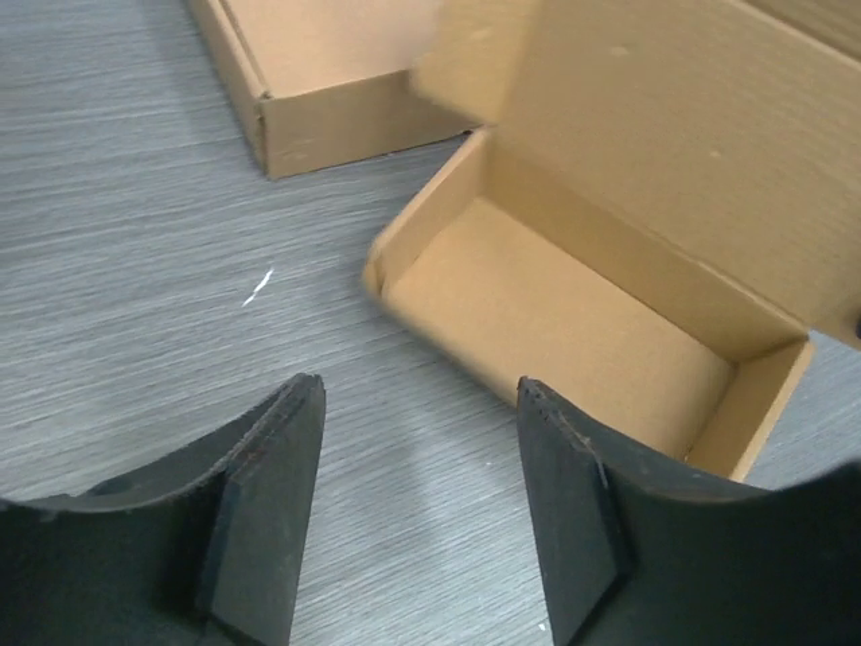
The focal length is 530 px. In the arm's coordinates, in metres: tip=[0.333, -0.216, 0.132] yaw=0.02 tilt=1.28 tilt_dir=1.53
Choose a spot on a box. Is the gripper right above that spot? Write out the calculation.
Box: pixel (638, 242)
Spot straight below the gripper: (369, 454)
Gap right in the image: about 0.116 m
Gap up in the image: about 0.093 m
Image right, in the arm's axes = (cos(yaw), sin(yaw)) = (cos(0.02), sin(0.02)) = (1.000, 0.020)
Image up, in the arm's axes = (-sin(yaw), cos(yaw)) = (-0.020, 1.000)
Move = gap right * image right + gap up * image up = 0.116 * (1.000, 0.020) + 0.093 * (-0.020, 1.000) = (0.114, 0.095) m
Goal = tip + move = (0.333, -0.216) + (0.114, 0.095) = (0.447, -0.121) m
Distance to move = sqrt(0.114^2 + 0.095^2) = 0.148 m
Lined up (within 0.02 m)? 0.148 >= 0.02, so no
